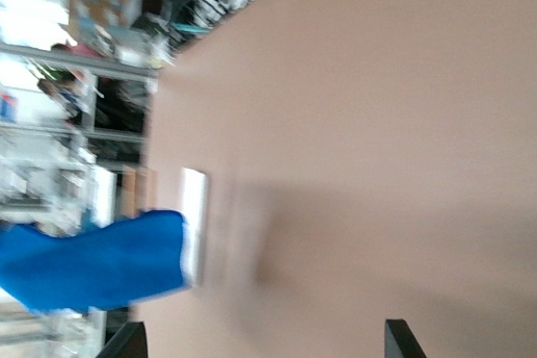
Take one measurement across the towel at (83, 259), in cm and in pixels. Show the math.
True size ≈ 9.6 cm
Endpoints: (81, 232), (88, 309)
Apparent size = √((88 − 81)² + (309 − 232)²) = 77 px
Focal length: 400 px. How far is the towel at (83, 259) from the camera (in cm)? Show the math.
Distance from the camera = focal length × true size ÷ apparent size = 400 × 9.6 ÷ 77 = 49.9 cm
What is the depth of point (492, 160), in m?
0.304
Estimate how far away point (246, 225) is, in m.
0.645
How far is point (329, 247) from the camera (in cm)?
46.4
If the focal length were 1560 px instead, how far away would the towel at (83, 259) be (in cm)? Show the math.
Distance from the camera = focal length × true size ÷ apparent size = 1560 × 9.6 ÷ 77 = 194.5 cm
